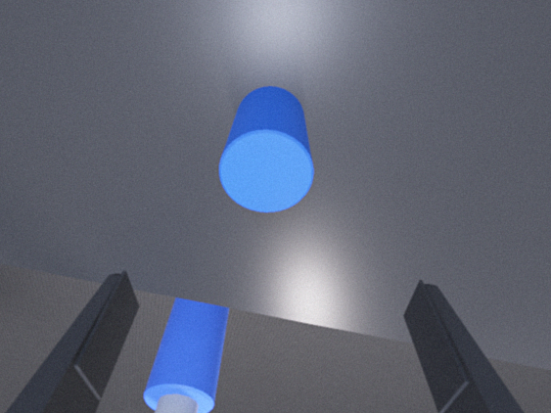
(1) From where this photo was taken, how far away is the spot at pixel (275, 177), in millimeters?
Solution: It's 146 mm away.
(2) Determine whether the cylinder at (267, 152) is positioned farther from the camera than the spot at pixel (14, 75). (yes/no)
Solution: No
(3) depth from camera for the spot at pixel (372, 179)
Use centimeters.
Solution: 22.6 cm or so.
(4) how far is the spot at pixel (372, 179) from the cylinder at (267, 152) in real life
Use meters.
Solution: Approximately 0.114 m.
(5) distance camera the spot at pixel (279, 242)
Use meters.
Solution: About 0.263 m from the camera.
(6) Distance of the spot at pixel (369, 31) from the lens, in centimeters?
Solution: Approximately 17.2 cm.
